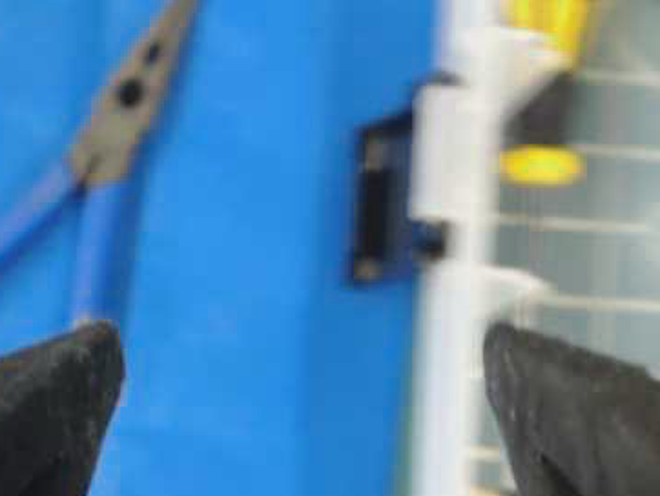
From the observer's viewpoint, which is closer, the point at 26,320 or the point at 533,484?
the point at 533,484

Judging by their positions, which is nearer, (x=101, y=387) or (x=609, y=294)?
(x=101, y=387)

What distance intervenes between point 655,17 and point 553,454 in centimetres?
27.4

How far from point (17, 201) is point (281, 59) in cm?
9.0

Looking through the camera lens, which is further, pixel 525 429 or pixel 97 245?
pixel 97 245

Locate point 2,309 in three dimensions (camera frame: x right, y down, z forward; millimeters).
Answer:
(-96, 18, 348)

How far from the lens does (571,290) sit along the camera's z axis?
35.9cm

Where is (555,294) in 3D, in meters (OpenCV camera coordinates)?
(0.068, 0.014, 0.358)

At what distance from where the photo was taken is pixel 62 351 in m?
0.136

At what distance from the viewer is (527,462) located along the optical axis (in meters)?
0.141

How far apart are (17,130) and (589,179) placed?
0.573 ft

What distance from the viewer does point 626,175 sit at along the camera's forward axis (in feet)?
1.205

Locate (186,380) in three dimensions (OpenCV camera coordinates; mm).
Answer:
(-42, 39, 345)

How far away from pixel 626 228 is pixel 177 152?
138mm

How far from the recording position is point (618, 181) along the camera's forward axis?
1.204 ft

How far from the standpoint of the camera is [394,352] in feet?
1.135

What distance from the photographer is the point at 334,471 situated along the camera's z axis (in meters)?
0.340

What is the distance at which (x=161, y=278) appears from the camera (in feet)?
1.148

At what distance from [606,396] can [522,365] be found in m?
0.024

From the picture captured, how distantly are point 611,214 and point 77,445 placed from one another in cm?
25.5

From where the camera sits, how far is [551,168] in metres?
0.353
